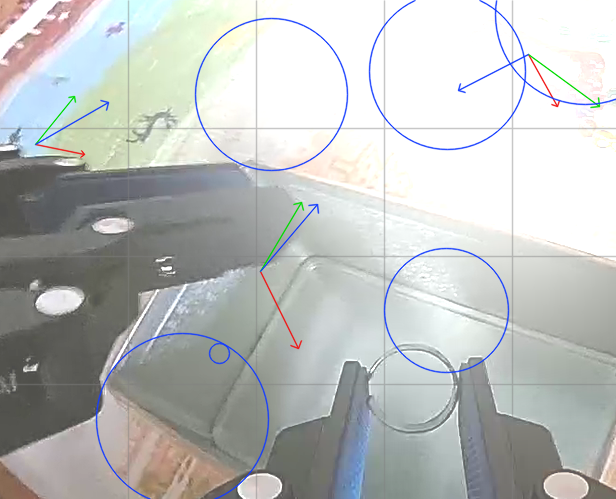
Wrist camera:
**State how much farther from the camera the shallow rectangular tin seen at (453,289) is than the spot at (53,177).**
6.7 centimetres

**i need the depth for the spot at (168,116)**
32.1 centimetres

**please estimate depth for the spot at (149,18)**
39.2 centimetres

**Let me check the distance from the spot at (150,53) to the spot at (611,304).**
33.2 centimetres

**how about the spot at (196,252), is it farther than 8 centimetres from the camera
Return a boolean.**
true

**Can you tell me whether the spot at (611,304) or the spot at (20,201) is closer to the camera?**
the spot at (20,201)

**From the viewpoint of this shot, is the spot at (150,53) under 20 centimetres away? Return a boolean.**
false

